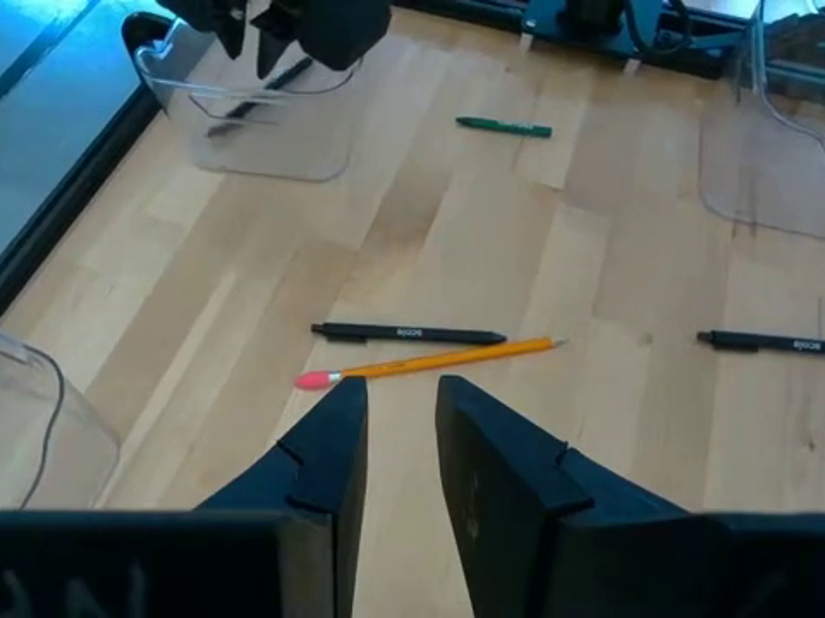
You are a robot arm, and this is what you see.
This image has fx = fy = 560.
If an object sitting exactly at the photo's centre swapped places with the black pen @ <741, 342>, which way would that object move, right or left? right
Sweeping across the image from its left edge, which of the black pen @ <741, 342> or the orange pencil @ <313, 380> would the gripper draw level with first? the orange pencil
